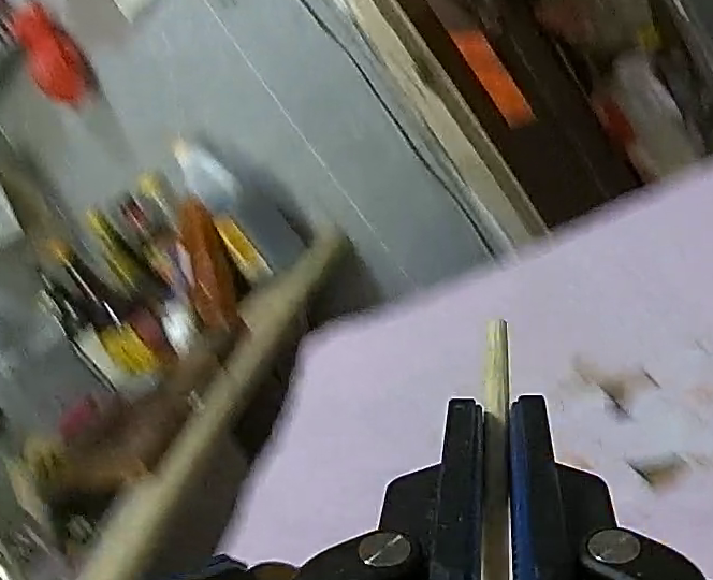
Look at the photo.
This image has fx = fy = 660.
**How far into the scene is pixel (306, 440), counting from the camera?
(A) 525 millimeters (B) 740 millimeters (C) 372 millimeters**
A

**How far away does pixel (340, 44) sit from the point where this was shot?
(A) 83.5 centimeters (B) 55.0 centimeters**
A

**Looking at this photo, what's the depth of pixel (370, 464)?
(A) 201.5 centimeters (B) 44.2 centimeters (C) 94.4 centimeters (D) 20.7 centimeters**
B

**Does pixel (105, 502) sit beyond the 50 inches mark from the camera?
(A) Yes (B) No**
B

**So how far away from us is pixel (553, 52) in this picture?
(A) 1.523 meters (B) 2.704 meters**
A

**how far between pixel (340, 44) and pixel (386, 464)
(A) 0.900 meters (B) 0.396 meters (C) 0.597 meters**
C

